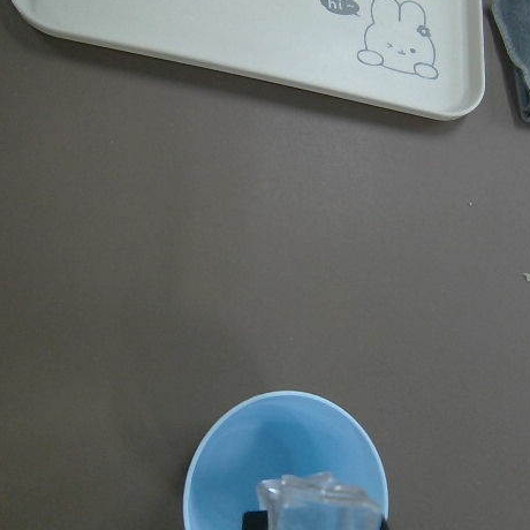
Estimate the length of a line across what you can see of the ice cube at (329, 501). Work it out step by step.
Real size ~ 3.3 cm
Edge pixels: (259, 501), (373, 501)
Size in the image = 373 - 259 = 114 px
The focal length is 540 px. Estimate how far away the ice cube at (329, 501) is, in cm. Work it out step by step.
Depth = focal length * real size / size in the image = 540 * 3.3 / 114 = 15.6 cm
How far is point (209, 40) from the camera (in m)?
0.337
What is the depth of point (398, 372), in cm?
30.4
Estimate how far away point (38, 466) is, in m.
0.250
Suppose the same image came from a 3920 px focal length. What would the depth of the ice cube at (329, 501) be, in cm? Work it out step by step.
Depth = focal length * real size / size in the image = 3920 * 3.3 / 114 = 113.5 cm
